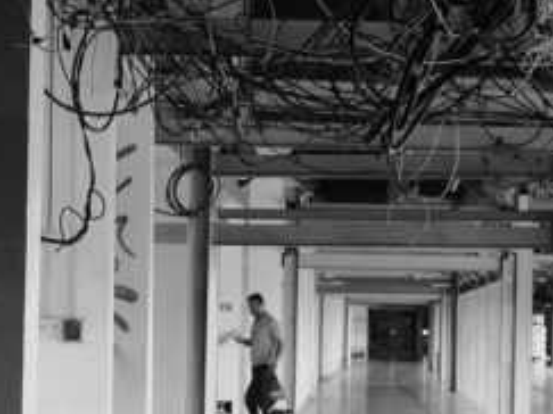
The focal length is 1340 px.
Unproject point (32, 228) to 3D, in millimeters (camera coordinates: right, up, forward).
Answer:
(-816, -76, 4586)

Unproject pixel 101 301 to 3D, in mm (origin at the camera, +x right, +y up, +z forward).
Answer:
(-768, -418, 5956)

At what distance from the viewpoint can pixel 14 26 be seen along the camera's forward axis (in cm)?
461

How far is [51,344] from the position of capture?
19.5 ft

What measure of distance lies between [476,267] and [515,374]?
2.45 meters

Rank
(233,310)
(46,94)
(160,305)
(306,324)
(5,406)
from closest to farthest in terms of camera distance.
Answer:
(5,406), (46,94), (160,305), (233,310), (306,324)

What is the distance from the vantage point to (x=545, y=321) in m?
38.8

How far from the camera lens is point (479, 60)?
371 cm

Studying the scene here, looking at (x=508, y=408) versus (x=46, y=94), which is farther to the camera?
(x=508, y=408)

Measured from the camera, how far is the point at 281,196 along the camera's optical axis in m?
17.4

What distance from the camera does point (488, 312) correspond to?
19.6 m

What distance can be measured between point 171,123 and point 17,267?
4467 mm

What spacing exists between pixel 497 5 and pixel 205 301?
25.3ft

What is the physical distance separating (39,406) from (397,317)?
48172 millimetres

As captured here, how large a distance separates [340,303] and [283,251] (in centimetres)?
1937

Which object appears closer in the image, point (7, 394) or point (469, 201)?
point (7, 394)

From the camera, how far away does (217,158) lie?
10818mm

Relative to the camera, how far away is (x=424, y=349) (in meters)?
48.9

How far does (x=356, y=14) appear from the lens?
394 cm

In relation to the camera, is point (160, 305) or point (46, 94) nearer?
point (46, 94)

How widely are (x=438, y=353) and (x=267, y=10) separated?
2753 cm

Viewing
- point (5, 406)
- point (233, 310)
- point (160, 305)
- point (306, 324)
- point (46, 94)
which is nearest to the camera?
point (5, 406)

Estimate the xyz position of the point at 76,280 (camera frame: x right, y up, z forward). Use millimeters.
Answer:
(-880, -329, 5982)
